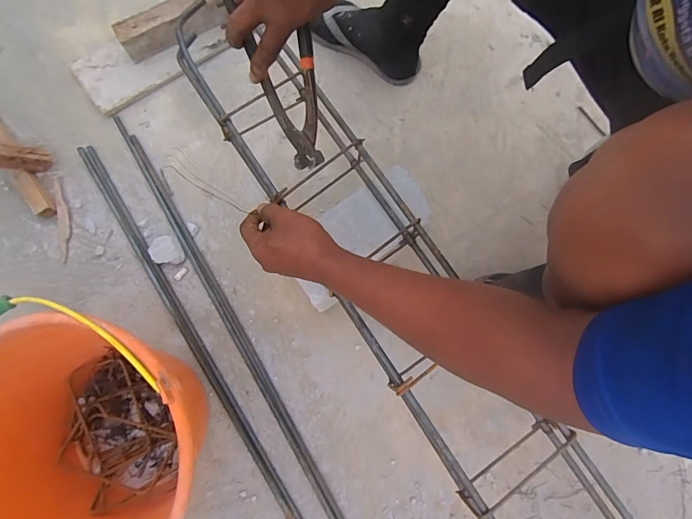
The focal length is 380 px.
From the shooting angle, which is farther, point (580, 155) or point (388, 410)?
point (580, 155)

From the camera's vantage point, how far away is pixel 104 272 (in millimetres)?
679

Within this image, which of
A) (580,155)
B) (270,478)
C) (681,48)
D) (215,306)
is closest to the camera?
(681,48)

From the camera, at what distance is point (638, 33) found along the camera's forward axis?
0.32 m

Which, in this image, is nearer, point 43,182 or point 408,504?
point 408,504

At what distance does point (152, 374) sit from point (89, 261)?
37.4cm

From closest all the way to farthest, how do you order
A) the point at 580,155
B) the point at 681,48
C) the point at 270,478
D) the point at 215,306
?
the point at 681,48 < the point at 270,478 < the point at 215,306 < the point at 580,155

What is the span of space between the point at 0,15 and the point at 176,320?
2.391 ft

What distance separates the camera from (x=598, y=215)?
21.2 cm

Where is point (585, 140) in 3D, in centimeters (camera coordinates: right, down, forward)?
(47.8, -23.9, 76.0)

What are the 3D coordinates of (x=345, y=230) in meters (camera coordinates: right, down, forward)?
(-0.001, -0.043, 0.569)

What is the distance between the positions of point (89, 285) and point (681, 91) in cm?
81.9

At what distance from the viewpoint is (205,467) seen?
609 mm

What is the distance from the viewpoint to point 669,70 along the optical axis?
0.953 ft

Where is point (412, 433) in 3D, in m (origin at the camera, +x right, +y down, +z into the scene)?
(0.111, 0.290, 0.635)

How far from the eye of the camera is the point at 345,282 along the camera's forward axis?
362 millimetres

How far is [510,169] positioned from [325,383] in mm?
534

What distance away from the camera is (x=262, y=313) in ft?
2.20

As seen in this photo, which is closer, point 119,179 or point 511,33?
point 119,179

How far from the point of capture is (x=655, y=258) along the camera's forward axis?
19.5cm

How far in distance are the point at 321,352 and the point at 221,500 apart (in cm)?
27.5

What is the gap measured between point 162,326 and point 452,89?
715 mm

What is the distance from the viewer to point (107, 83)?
728 mm
